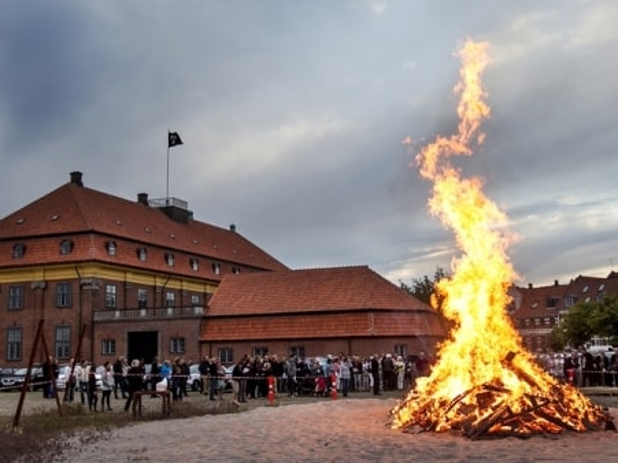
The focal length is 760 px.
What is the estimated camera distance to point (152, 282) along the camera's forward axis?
55.8 m

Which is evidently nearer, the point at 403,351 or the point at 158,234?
the point at 403,351

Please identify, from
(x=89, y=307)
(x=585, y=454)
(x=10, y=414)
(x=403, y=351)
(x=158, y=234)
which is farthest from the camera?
(x=158, y=234)

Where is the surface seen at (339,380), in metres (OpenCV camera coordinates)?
(1.20, 5.94, 30.24)

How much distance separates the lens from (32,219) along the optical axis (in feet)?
178

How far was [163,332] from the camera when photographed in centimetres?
4715

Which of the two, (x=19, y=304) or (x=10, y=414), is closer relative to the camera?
(x=10, y=414)

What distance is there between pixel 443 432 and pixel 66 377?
2285 centimetres

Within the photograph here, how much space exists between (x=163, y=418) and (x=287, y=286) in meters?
26.9

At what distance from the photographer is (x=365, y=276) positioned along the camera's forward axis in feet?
148

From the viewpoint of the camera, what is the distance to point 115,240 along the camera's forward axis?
52.9 meters

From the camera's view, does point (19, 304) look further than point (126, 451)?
Yes

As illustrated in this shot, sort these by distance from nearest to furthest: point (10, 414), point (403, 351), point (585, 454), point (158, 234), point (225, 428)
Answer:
point (585, 454)
point (225, 428)
point (10, 414)
point (403, 351)
point (158, 234)

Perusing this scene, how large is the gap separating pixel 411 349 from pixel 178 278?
23201 millimetres

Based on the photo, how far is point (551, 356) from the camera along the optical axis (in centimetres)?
3605

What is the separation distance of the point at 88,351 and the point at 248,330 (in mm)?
11641

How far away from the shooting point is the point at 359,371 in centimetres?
3234

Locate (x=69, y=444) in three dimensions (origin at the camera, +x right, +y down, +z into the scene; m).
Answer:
(-4.64, 4.12, 14.54)

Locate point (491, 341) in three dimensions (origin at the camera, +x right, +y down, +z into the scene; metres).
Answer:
(4.27, 2.59, 17.84)

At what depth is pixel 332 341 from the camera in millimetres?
42415

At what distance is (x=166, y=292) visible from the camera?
188 feet

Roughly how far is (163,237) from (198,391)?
2582 cm

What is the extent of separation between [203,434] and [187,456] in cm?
322
